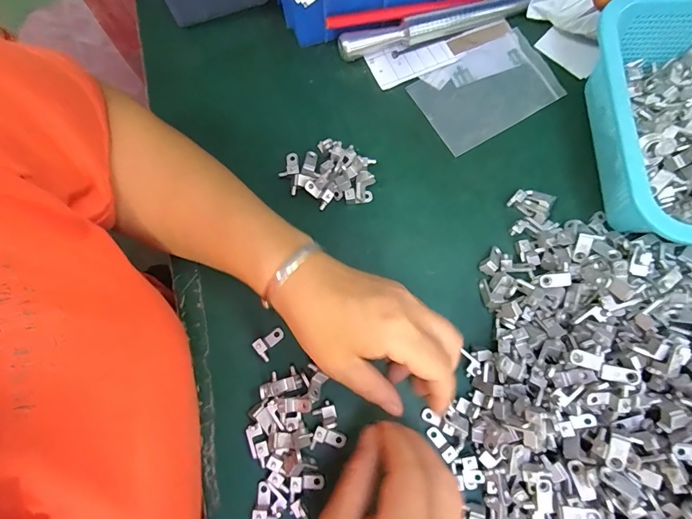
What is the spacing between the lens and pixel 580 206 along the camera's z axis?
31.7 cm

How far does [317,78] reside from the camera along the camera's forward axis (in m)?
0.346

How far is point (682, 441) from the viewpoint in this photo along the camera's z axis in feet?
0.762

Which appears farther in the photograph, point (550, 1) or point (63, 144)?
point (550, 1)

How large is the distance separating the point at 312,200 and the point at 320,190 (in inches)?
0.43

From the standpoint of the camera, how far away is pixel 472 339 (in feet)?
0.959

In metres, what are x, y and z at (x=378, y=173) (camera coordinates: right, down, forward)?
(0.027, -0.073, 0.322)

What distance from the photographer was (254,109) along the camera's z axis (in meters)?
0.337

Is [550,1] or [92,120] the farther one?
[550,1]

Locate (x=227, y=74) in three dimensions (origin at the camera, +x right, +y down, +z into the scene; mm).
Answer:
(-108, -169, 347)

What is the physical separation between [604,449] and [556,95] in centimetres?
28.5

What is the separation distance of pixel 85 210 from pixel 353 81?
0.242m

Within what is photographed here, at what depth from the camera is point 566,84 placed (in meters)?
0.342

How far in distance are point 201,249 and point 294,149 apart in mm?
124

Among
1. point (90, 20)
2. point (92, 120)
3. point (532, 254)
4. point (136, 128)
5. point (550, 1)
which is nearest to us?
point (92, 120)

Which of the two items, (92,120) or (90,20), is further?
(90,20)

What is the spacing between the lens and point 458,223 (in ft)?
1.026

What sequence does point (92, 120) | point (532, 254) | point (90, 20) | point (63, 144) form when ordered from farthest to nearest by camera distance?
point (90, 20) > point (532, 254) > point (92, 120) > point (63, 144)

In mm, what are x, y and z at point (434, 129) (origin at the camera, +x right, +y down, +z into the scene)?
(78, -114, 334)

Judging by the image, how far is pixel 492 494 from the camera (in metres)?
0.260

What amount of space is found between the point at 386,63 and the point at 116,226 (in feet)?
0.870

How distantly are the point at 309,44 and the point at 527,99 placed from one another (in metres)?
0.203

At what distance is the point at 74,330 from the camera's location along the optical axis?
0.168 meters
